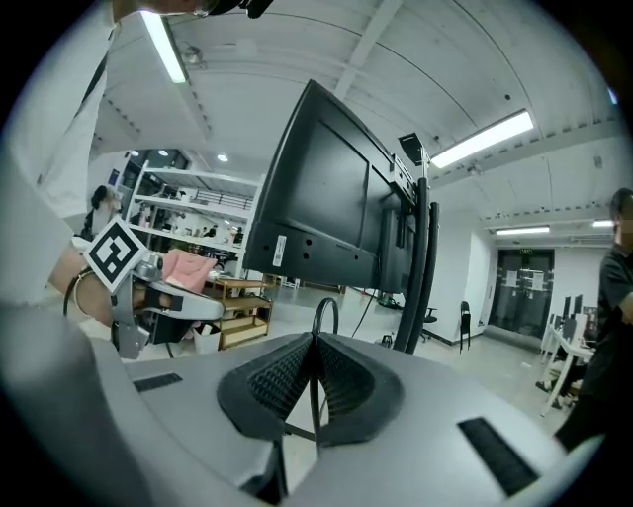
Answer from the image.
<question>Which would the camera see as farther away: the screen at <326, 213> or pixel <356, 222>?</question>
<answer>Pixel <356, 222>.</answer>
<question>Which would the camera see as farther away: pixel <218, 288> or pixel <430, 181>?</question>
<answer>Pixel <430, 181>.</answer>
<question>Which would the camera see as farther away: pixel <421, 280> or pixel <305, 139>?</question>
<answer>Pixel <421, 280>.</answer>
<question>Which would the camera see as farther away: pixel <257, 269> or pixel <378, 226>?</question>
<answer>Pixel <378, 226>.</answer>
